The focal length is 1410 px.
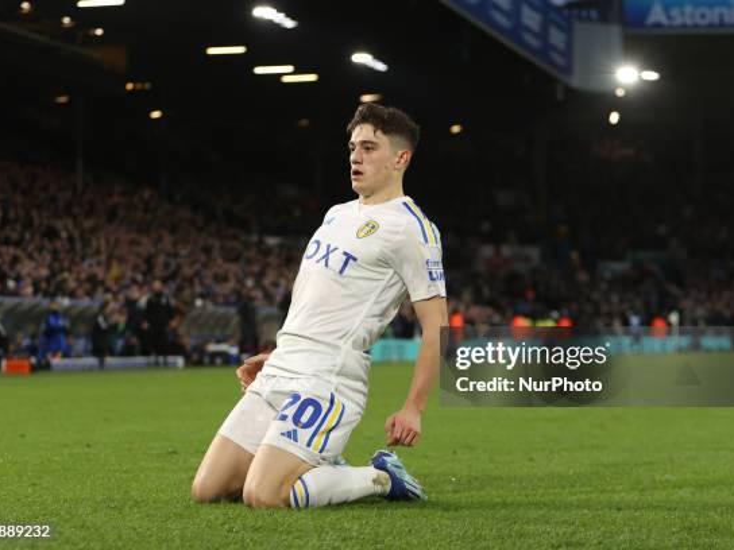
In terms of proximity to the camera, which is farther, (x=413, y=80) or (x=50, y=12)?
(x=413, y=80)

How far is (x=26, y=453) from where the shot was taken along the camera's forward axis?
1050 cm

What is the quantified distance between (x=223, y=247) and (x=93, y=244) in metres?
6.86

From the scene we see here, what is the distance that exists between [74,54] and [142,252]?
523 cm

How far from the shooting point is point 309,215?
50.1 m

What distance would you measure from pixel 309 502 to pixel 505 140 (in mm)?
52823

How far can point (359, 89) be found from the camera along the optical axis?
44.7 m

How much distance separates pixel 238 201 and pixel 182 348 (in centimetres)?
1563

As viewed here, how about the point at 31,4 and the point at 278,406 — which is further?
the point at 31,4

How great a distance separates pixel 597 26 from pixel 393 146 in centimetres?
3208

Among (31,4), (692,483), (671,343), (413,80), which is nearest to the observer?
(692,483)

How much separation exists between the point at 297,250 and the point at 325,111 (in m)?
5.99

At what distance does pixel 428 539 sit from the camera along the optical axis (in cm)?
588

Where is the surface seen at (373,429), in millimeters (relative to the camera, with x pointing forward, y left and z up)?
(13617, -59, -1496)

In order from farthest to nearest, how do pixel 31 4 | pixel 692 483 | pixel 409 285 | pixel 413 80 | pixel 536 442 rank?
pixel 413 80, pixel 31 4, pixel 536 442, pixel 692 483, pixel 409 285

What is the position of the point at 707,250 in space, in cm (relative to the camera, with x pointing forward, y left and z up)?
(5629, -1363, 100)

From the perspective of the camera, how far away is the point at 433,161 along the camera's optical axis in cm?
5775

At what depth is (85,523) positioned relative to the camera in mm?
6393

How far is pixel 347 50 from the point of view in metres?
37.2

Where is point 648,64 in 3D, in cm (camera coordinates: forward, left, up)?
(4357, -871, 654)

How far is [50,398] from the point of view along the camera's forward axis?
18.9 m

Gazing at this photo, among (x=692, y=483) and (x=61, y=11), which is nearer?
(x=692, y=483)

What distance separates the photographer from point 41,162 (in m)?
40.1
